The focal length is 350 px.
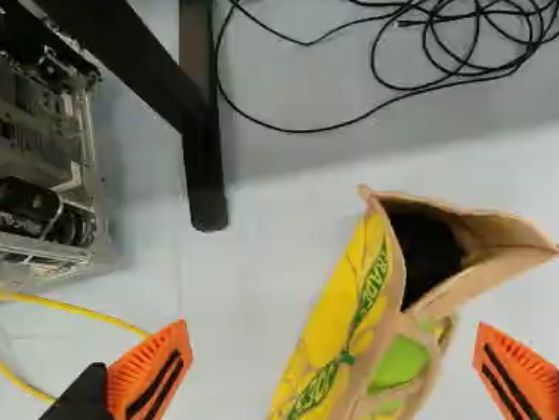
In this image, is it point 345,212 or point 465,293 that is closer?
point 465,293

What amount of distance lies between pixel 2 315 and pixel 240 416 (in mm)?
574

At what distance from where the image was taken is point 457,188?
631 millimetres

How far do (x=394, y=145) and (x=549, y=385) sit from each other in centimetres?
62.3

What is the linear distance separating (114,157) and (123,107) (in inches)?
4.74

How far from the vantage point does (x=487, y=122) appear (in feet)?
2.134

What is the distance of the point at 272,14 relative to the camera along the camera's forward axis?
2.799ft

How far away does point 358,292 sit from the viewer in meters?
0.450

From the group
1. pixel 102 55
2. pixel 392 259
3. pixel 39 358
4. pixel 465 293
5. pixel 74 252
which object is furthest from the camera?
pixel 39 358

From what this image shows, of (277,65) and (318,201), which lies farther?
(277,65)

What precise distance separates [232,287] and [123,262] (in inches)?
9.68

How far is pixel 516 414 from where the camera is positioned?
118 mm

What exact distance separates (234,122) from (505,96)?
1.787 ft

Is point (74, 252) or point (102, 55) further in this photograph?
point (74, 252)

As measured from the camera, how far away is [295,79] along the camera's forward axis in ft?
2.596

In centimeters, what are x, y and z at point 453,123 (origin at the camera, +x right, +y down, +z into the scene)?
(33.6, -16.8, 66.8)

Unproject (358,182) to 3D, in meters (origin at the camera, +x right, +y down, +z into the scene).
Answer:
(0.156, -0.053, 0.689)

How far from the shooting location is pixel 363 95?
73.8 centimetres

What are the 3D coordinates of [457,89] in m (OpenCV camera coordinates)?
(0.351, -0.237, 0.685)

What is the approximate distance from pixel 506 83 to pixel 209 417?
0.852 metres

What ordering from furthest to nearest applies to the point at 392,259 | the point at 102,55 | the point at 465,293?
1. the point at 102,55
2. the point at 392,259
3. the point at 465,293

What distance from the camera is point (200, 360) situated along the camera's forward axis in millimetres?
676

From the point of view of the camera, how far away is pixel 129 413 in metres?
0.125
